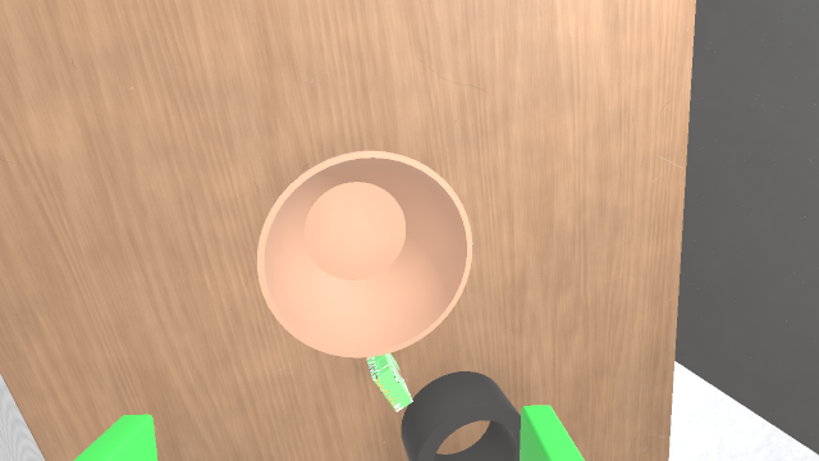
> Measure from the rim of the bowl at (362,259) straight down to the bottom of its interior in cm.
approximately 6.6 cm
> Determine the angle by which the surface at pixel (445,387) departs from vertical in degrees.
approximately 0°
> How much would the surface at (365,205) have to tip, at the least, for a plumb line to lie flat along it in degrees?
approximately 90°
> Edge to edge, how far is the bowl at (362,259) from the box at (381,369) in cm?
approximately 2.3 cm
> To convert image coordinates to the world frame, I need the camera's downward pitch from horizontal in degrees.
approximately 68°
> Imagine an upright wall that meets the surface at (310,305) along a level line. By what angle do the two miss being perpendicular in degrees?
approximately 69°
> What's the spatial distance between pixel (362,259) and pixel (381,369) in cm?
approximately 8.3 cm
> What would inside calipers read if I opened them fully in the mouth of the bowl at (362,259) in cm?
approximately 12.7 cm
